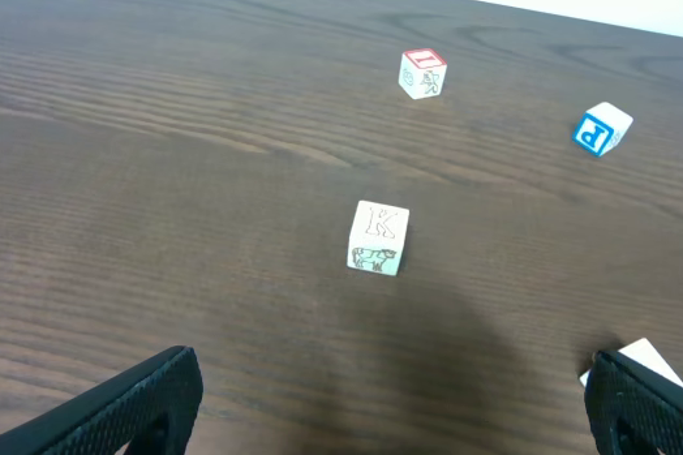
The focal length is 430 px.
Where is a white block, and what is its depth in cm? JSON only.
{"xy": [643, 346], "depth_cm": 21.3}
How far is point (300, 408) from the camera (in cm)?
20.1
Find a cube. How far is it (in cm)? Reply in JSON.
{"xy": [422, 69], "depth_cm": 35.6}
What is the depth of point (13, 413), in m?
0.184
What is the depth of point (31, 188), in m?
0.260
